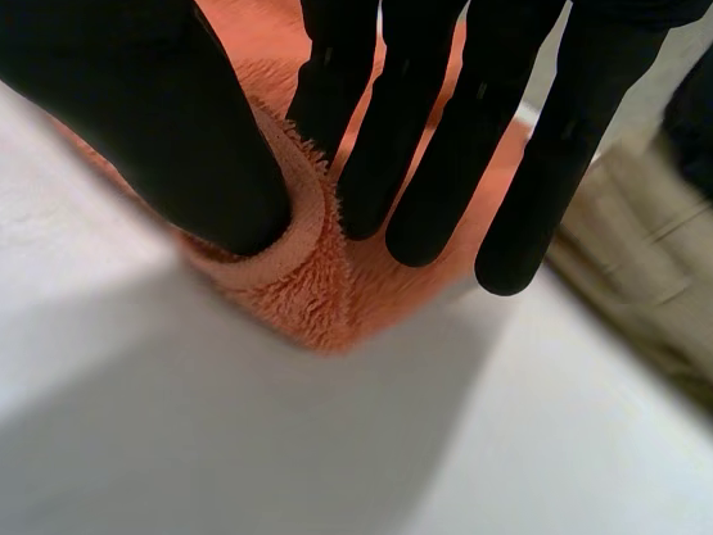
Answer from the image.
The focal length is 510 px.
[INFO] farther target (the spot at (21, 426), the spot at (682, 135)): spot at (682, 135)
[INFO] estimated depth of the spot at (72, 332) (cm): 10
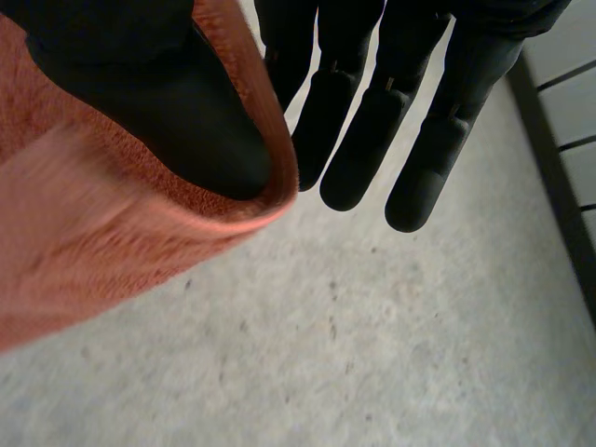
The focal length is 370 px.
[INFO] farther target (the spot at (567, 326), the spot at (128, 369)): spot at (567, 326)
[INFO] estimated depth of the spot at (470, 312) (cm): 87
